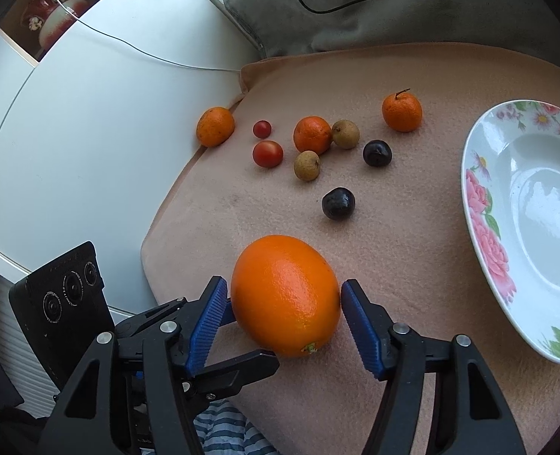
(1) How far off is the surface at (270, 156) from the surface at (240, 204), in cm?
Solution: approx 6 cm
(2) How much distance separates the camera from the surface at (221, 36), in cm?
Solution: I'd estimate 33 cm.
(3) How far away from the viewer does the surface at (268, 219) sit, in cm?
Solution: I'd estimate 21 cm.
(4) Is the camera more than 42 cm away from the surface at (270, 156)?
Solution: no
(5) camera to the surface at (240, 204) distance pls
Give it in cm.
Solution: Somewhere near 25 cm.
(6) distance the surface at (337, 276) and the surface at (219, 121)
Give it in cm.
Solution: About 31 cm apart.
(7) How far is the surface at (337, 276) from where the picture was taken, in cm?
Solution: Around 15 cm.
